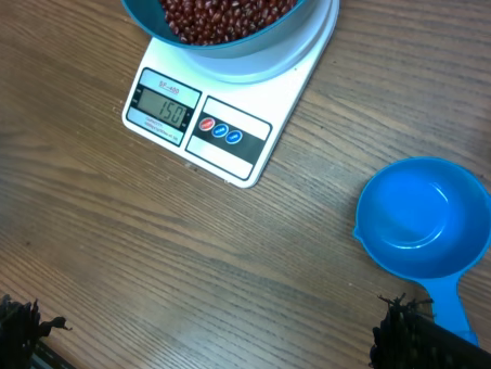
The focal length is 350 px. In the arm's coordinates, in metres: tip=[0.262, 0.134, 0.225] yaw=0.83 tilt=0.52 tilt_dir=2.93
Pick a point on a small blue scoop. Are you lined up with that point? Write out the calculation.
Small blue scoop: at (426, 212)
Going straight down, the gripper lands at: (284, 236)
Gap right in the image ≈ 0.114 m
Gap up in the image ≈ 0.025 m
Image right, in the arm's axes = (cos(yaw), sin(yaw)) = (cos(0.83), sin(0.83)) = (0.675, 0.738)
Image up, in the arm's axes = (-sin(yaw), cos(yaw)) = (-0.738, 0.675)
Move = gap right · image right + gap up · image up = 0.114 · (0.675, 0.738) + 0.025 · (-0.738, 0.675) = (0.059, 0.101) m
Target = tip + move = (0.262, 0.134) + (0.059, 0.101) = (0.321, 0.235) m
Length of the move = √(0.059² + 0.101²) = 0.117 m
Lined up (within 0.02 m)? 0.117 ≥ 0.02, so no
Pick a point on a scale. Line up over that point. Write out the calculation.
Scale: at (209, 106)
Going straight down, the gripper lands at: (284, 236)
Gap right in the image ≈ -0.068 m
Gap up in the image ≈ 0.118 m
Image right, in the arm's axes = (cos(yaw), sin(yaw)) = (cos(0.83), sin(0.83)) = (0.675, 0.738)
Image up, in the arm's axes = (-sin(yaw), cos(yaw)) = (-0.738, 0.675)
Move = gap right · image right + gap up · image up = -0.068 · (0.675, 0.738) + 0.118 · (-0.738, 0.675) = (-0.133, 0.029) m
Target = tip + move = (0.262, 0.134) + (-0.133, 0.029) = (0.129, 0.163) m
Length of the move = √((-0.133)² + 0.029²) = 0.136 m
Lined up already (within 0.02 m)? 0.136 ≥ 0.02, so no
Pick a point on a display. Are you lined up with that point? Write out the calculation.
Display: at (158, 106)
Going straight down, the gripper lands at: (284, 236)
Gap right in the image ≈ -0.121 m
Gap up in the image ≈ 0.123 m
Image right, in the arm's axes = (cos(yaw), sin(yaw)) = (cos(0.83), sin(0.83)) = (0.675, 0.738)
Image up, in the arm's axes = (-sin(yaw), cos(yaw)) = (-0.738, 0.675)
Move = gap right · image right + gap up · image up = -0.121 · (0.675, 0.738) + 0.123 · (-0.738, 0.675) = (-0.172, -0.006) m
Target = tip + move = (0.262, 0.134) + (-0.172, -0.006) = (0.090, 0.128) m
Length of the move = √((-0.172)² + (-0.006)²) = 0.172 m
Lined up (within 0.02 m)? 0.172 ≥ 0.02, so no
